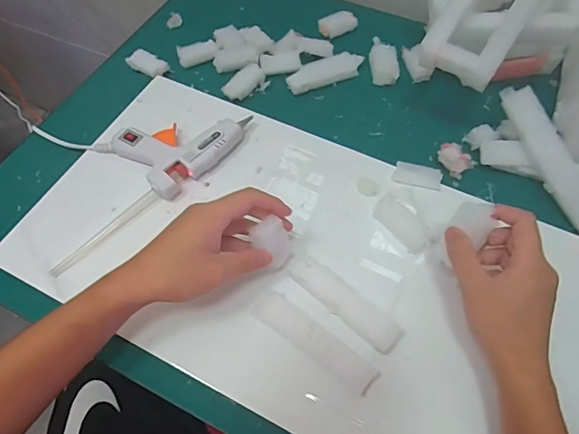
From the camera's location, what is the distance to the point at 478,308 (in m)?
0.338

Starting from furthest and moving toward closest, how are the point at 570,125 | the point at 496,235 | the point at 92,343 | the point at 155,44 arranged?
the point at 155,44 > the point at 570,125 > the point at 496,235 > the point at 92,343

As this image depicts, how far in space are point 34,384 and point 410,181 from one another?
0.399 m

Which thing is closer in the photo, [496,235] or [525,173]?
[496,235]

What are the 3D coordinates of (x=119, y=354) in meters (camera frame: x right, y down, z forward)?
(-0.155, 0.126, 0.393)

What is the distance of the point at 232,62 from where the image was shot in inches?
22.79

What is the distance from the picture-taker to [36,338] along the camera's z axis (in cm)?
31.5

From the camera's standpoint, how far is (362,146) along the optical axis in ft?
1.725

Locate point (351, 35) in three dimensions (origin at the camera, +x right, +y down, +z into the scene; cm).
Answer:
(8.9, -25.9, 61.4)

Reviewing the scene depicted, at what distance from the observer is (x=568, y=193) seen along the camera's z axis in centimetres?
45.5

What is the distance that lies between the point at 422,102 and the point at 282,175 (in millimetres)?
215

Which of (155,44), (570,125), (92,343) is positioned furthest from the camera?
(155,44)

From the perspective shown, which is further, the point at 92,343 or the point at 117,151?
the point at 117,151

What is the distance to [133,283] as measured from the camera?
0.329m

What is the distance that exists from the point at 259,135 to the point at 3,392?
34.7 centimetres

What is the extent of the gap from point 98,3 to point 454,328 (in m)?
1.058

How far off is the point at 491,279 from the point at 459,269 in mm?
25

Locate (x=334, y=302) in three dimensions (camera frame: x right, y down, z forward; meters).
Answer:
(0.043, 0.081, 0.407)

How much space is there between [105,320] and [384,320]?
0.234 meters

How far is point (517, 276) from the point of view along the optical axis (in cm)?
33.1

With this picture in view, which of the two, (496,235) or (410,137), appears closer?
(496,235)

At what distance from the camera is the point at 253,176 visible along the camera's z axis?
0.489m

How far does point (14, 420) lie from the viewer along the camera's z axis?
327mm
